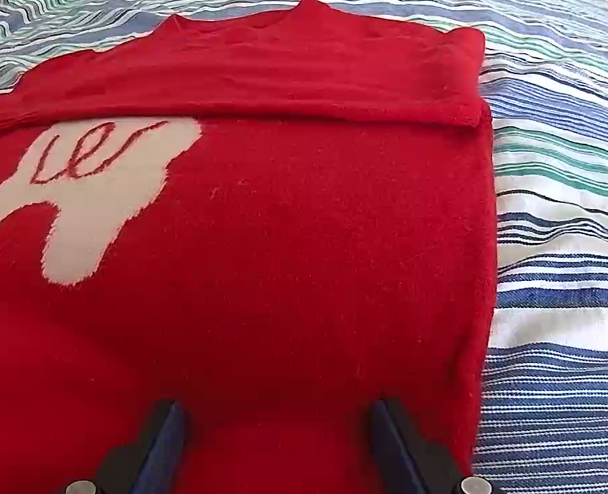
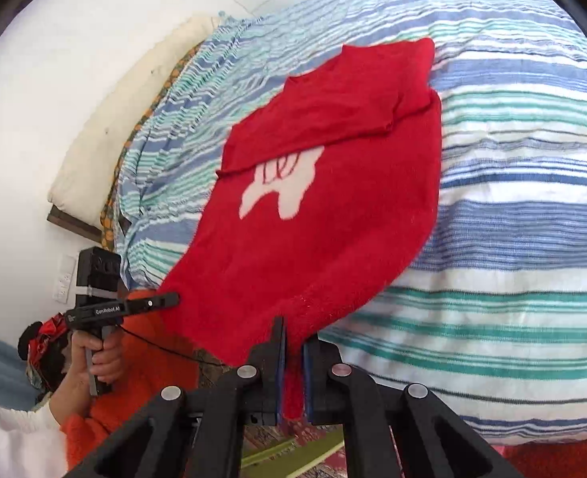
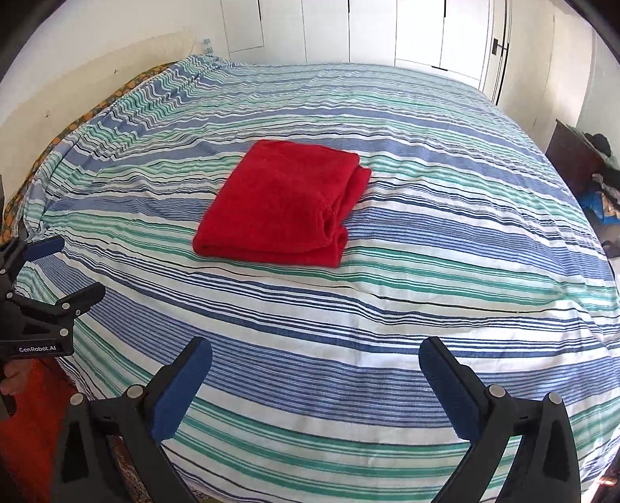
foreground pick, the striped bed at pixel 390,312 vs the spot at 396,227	striped bed at pixel 390,312
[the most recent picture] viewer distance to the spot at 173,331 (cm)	20.5
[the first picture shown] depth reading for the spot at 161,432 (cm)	8.3
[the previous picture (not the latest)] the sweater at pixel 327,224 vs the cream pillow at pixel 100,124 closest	sweater
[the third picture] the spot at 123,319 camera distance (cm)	21.6
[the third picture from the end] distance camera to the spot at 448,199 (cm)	14.2
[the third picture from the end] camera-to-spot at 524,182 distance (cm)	15.8
